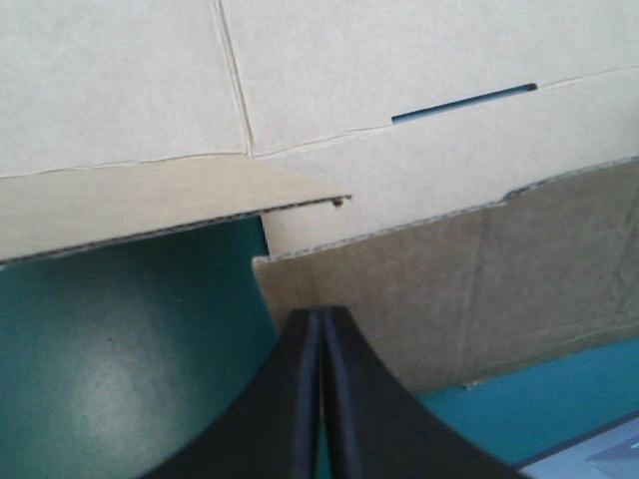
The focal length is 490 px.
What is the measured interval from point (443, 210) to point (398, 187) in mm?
18

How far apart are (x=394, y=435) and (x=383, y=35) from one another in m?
0.16

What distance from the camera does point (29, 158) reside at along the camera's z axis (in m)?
0.18

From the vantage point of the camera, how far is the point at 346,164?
18.4 cm

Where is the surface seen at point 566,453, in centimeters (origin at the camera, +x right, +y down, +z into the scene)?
(8.5, 8.1, 17.0)

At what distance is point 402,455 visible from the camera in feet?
0.20

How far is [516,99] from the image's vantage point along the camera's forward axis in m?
0.19

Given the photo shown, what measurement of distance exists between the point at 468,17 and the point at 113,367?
0.18 metres

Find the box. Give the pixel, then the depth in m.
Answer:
(449, 60), 0.190 m

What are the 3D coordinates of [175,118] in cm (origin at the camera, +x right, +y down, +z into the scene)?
(-5.3, -3.7, 18.8)

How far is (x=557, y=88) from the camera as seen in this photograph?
188 mm

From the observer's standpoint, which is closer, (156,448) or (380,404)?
(380,404)

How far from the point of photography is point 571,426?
0.567ft

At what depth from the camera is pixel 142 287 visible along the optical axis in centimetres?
17.8

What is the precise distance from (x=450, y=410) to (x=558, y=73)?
0.13 m

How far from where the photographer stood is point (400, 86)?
18.8 cm

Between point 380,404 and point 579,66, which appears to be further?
point 579,66
